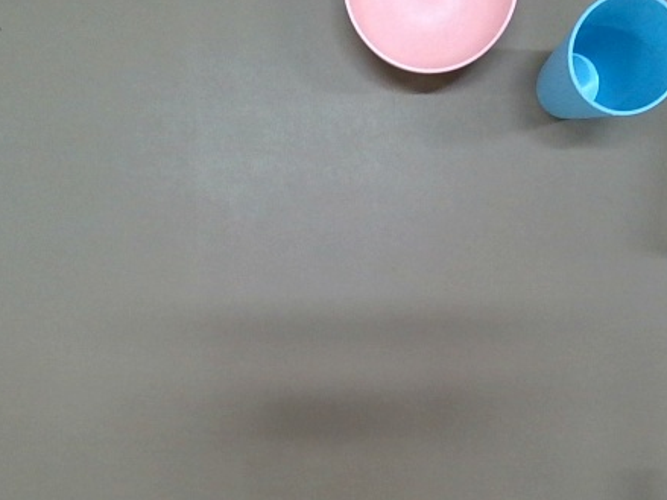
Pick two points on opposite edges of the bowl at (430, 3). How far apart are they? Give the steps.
Real span ≈ 13.0 cm
Opposite edges: (347, 7), (514, 7)
Span in pixels = 514 − 347 = 167 px
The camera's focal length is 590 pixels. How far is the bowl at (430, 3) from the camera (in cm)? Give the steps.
Distance = focal length × real span ÷ span in pixels = 590 × 13.0 ÷ 167 = 45.9 cm
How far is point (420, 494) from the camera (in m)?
0.568
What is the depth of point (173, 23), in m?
0.500
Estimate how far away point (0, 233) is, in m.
0.528
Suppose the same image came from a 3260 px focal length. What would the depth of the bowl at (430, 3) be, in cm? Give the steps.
Distance = focal length × real span ÷ span in pixels = 3260 × 13.0 ÷ 167 = 253.8 cm
